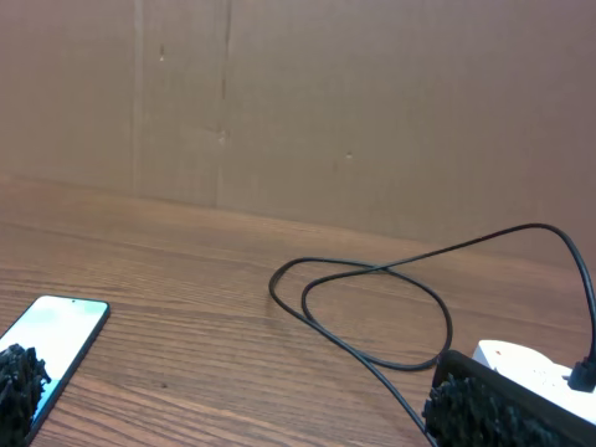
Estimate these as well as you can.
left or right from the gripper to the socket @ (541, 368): Right
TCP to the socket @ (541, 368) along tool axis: 0.155 m
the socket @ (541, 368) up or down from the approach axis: Down
